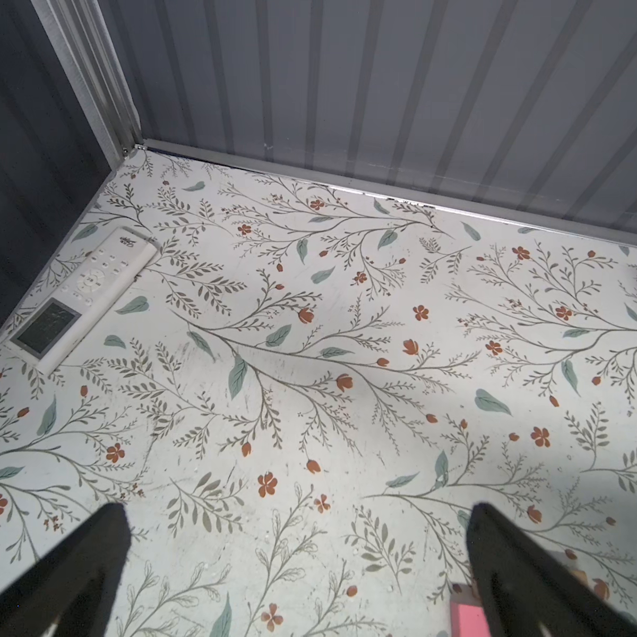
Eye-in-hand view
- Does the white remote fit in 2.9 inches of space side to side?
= yes
